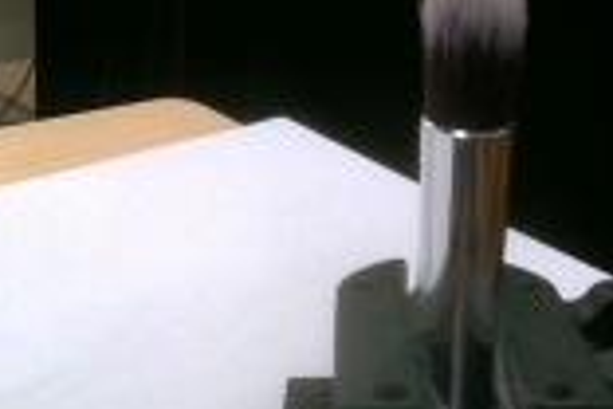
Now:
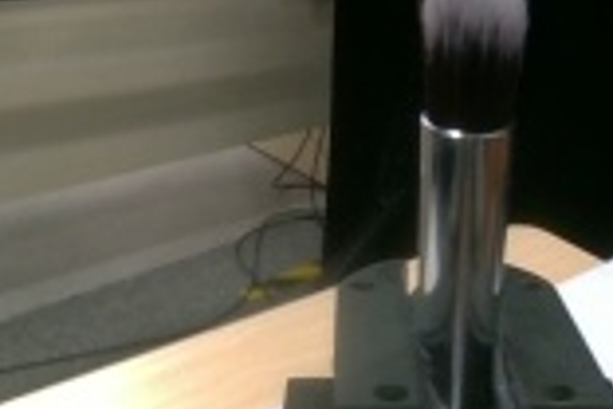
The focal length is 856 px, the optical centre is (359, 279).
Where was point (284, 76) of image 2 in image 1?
out of view
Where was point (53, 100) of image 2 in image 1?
out of view
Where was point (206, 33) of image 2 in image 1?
out of view
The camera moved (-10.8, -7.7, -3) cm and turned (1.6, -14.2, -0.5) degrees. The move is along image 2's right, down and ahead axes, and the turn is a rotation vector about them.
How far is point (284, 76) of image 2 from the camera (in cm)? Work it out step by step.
Match in image 1: out of view, so can't triangulate
Depth ≈ 183.4 cm
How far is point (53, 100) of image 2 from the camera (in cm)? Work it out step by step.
Match in image 1: out of view, so can't triangulate
Depth ≈ 147.7 cm
